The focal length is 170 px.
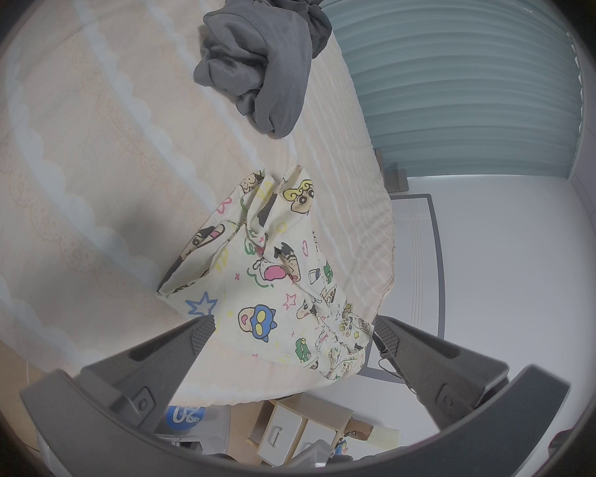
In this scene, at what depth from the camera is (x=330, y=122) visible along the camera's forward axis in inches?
15.66

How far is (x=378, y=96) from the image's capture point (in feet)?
3.448

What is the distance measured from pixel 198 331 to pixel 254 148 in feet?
0.605

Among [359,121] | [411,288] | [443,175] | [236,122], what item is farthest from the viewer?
[443,175]

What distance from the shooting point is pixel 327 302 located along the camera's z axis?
1.079 ft

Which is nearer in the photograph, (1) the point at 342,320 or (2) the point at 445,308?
(1) the point at 342,320

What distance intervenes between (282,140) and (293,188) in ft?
0.333

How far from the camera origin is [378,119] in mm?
1228

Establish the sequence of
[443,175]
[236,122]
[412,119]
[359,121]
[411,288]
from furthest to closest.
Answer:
[443,175] → [412,119] → [411,288] → [359,121] → [236,122]

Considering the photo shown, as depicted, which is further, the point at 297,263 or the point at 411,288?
the point at 411,288

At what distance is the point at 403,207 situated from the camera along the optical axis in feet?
4.490

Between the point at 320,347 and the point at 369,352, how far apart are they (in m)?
0.812

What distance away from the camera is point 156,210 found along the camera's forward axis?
0.098 meters

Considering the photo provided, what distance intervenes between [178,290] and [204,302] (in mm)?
22

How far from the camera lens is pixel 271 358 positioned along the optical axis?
0.593ft

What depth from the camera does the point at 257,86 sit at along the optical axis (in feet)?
0.433

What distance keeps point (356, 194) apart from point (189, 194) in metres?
0.562

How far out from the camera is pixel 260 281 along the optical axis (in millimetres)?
181

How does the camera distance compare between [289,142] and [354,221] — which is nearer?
[289,142]

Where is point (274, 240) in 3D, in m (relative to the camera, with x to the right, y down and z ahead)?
(-0.022, 0.002, 0.159)

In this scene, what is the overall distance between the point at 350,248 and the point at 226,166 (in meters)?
0.422

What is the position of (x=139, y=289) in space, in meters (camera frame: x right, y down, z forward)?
(-0.106, 0.035, 0.086)

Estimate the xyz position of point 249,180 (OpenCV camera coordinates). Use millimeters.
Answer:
(-52, -62, 174)
